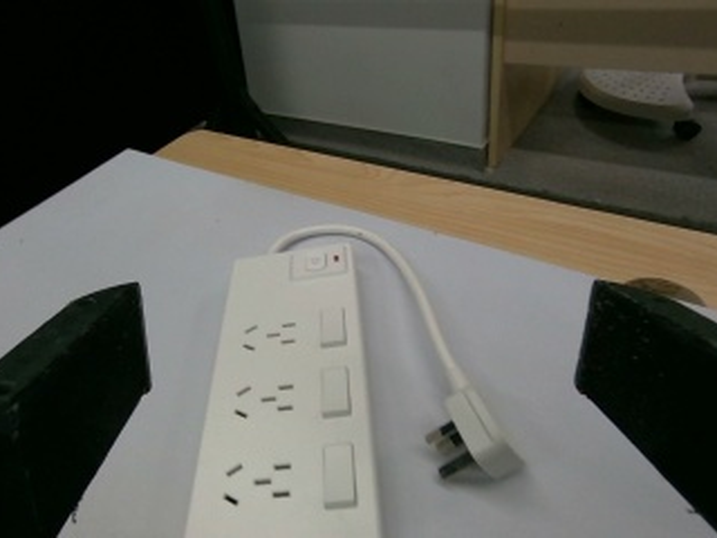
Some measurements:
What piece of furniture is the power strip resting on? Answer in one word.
Table
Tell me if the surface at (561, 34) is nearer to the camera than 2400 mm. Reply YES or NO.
YES.
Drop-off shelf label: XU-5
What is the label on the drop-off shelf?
XU-5
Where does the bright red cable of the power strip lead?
The cable is white, not red, and it leads to a plug lying beside the strip.
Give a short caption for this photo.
White power strip on a table
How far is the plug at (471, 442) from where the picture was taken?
Approximately 216 mm.
